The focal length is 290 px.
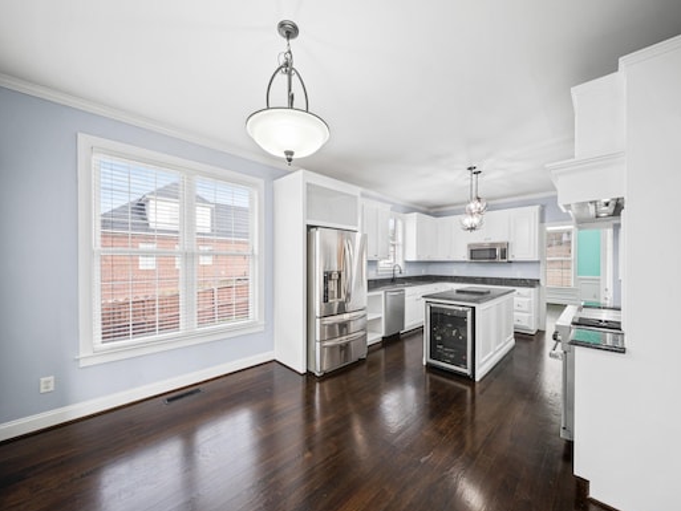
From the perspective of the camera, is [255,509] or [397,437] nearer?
[255,509]

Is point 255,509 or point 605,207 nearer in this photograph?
point 255,509

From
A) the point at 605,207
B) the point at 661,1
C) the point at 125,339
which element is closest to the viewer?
the point at 661,1

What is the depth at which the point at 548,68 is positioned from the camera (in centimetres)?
207

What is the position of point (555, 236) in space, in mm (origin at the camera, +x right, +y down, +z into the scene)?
(5712, -466, 7677)

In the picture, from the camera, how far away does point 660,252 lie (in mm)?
1472

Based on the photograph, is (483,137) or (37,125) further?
(483,137)

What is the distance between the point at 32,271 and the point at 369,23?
3.06 metres

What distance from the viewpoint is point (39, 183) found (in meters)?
2.28

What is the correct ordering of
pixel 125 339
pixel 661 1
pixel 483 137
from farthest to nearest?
pixel 483 137
pixel 125 339
pixel 661 1

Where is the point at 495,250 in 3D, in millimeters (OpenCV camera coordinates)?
(3146, -86, 5835)

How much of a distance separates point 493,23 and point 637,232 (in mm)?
1406

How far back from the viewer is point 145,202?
2865 millimetres

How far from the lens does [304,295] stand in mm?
3492

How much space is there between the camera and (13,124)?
2.20 metres

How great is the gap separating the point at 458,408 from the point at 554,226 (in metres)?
4.88

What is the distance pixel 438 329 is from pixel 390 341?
1.45 meters

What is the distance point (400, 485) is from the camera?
5.74 ft

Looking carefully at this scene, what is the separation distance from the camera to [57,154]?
2.37 meters

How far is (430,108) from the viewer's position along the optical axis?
104 inches

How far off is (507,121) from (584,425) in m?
2.61

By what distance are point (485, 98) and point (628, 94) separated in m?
1.06

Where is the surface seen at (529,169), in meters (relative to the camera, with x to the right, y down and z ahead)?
(2.74, -1.24, 4.23)
